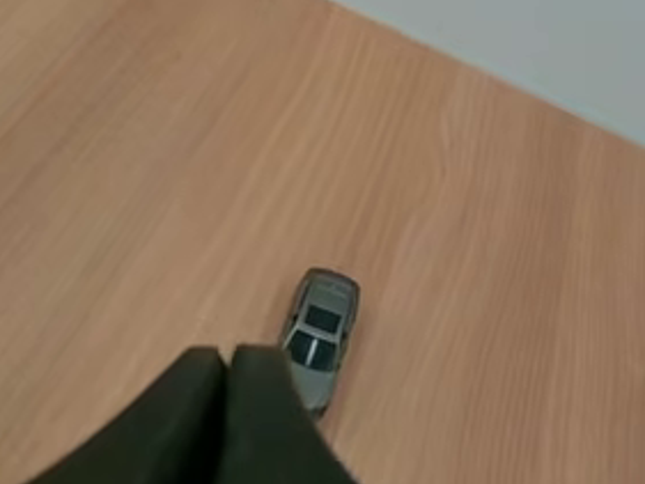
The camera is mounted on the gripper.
Give me the depth of the spot at column 604, row 173. Use mm.
about 507 mm

Distance of the spot at column 593, row 269 relative to the spot at column 604, row 173? Use mm.
about 76 mm

What's nearer the camera in this picture, the spot at column 636, row 35 or the spot at column 235, row 276?
the spot at column 235, row 276

Depth comparison between the spot at column 593, row 269 and the spot at column 104, row 170: which is farther?
the spot at column 593, row 269

